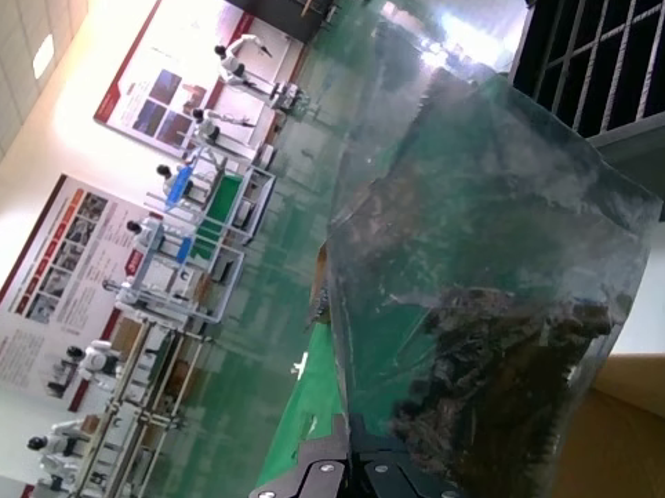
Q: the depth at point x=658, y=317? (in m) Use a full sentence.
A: From the viewpoint of this photo, point x=658, y=317 is 0.494m away.
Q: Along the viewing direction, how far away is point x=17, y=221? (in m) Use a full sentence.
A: Measured from the camera, point x=17, y=221 is 6.533m away.
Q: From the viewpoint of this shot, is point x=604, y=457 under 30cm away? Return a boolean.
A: False
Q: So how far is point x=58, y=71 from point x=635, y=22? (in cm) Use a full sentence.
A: Point x=58, y=71 and point x=635, y=22 sit about 774.2cm from each other.
